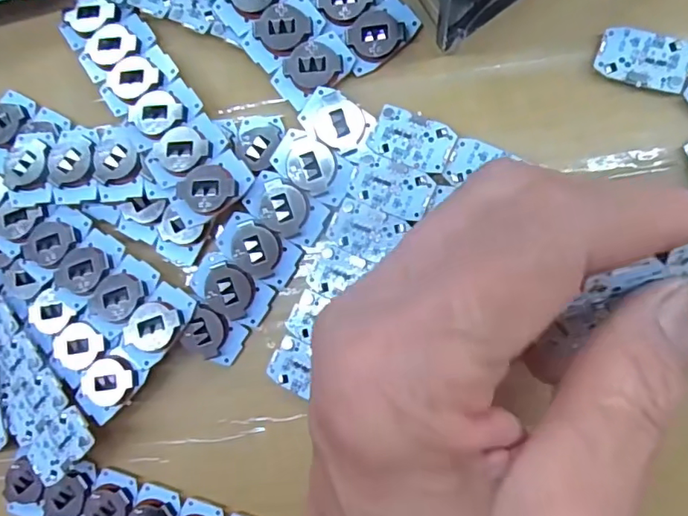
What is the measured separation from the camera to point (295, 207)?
0.194 metres

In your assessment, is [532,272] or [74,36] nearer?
[532,272]

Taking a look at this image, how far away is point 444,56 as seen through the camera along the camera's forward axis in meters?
0.193

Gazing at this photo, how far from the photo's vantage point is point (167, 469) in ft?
0.682

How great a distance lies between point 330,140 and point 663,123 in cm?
11.4

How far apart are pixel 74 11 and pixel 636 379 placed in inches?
9.14

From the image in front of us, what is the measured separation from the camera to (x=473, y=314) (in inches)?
3.74

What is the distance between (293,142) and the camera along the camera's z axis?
0.637ft

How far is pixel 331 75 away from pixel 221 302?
0.302ft

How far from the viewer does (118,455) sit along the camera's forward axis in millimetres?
212

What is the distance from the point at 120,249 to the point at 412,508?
15.3 centimetres

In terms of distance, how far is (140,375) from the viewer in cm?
19.9

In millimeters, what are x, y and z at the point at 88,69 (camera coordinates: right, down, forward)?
(-99, -73, 210)

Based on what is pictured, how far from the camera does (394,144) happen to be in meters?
0.190

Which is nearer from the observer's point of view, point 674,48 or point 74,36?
point 674,48

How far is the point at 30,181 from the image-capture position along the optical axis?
20.8 cm

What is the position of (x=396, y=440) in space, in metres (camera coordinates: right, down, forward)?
(0.009, 0.031, 0.092)

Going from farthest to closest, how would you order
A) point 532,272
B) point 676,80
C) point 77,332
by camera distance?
point 77,332 > point 676,80 > point 532,272

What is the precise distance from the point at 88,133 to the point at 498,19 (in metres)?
0.161

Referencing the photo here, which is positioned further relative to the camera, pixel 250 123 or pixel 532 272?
pixel 250 123

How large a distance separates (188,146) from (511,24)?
0.406 feet

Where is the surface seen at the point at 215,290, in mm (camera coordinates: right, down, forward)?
(-47, 12, 198)

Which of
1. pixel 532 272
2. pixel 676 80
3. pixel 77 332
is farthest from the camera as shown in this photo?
pixel 77 332
